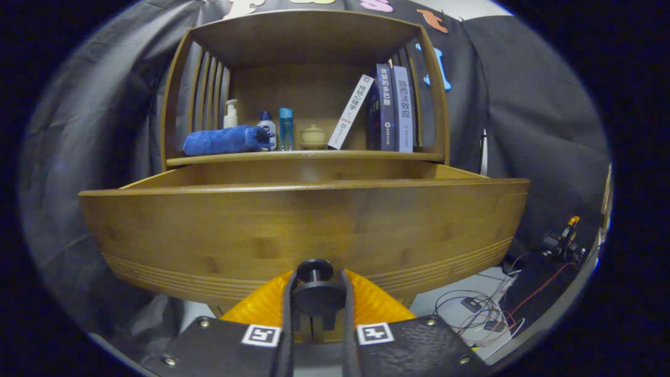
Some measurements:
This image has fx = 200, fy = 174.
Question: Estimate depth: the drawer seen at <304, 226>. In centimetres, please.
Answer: 12.9 centimetres

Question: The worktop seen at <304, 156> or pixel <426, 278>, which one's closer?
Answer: pixel <426, 278>

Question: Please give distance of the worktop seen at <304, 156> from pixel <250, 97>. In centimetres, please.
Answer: 45.8 centimetres

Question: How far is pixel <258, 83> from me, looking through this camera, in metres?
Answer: 0.569 metres

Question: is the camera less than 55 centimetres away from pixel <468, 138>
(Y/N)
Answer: N

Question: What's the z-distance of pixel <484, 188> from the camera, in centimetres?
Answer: 14.5 centimetres

